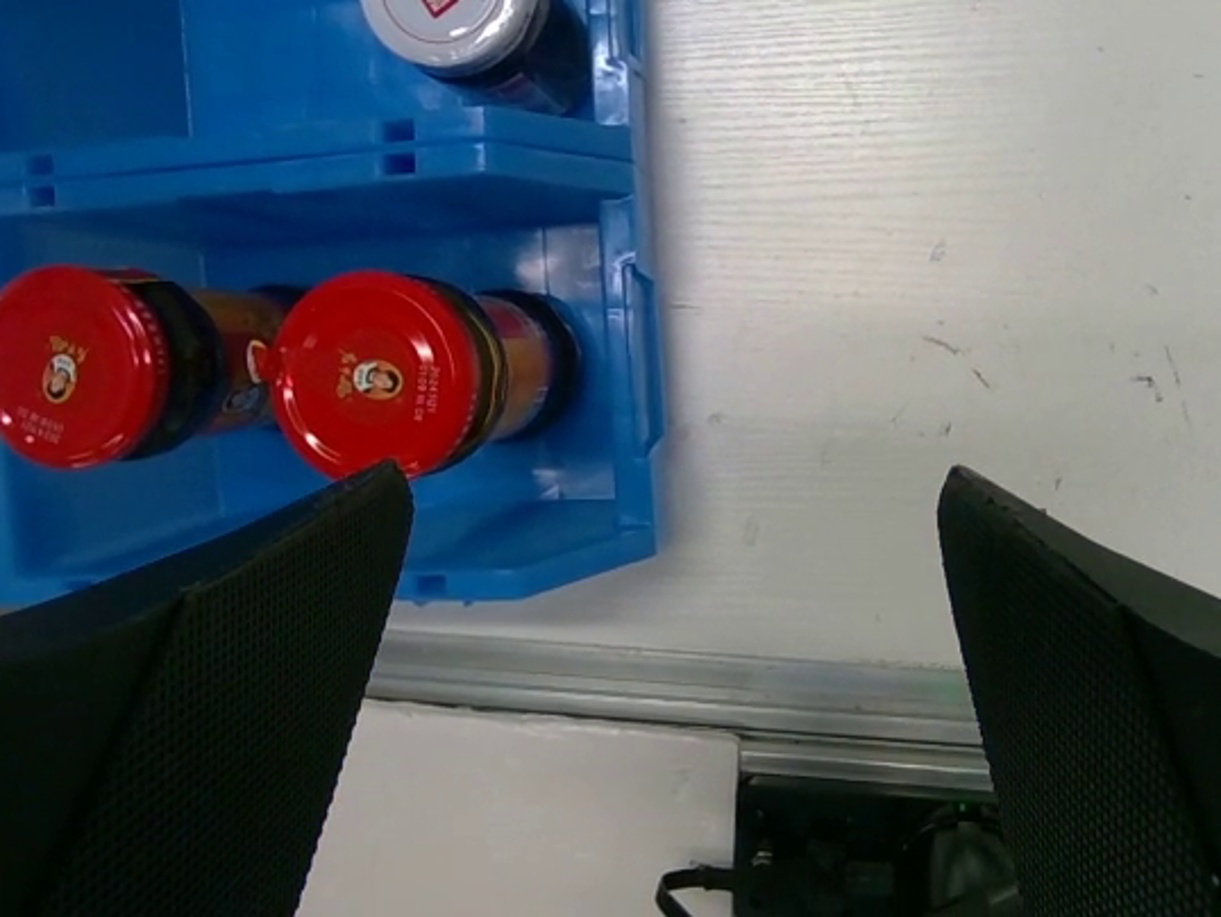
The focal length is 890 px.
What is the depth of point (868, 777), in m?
0.393
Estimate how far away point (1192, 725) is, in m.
0.070
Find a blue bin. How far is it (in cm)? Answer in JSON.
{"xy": [348, 169], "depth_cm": 29.3}
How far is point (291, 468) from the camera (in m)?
0.421
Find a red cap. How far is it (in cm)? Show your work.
Pixel: (76, 350)
Edge pixels: (76, 268), (76, 466)
Size in the image = 466 − 268 = 198 px
Physical size ≈ 6.3 cm
Depth = focal length × physical size ÷ size in the image = 890 × 6.3 ÷ 198 = 28.3 cm
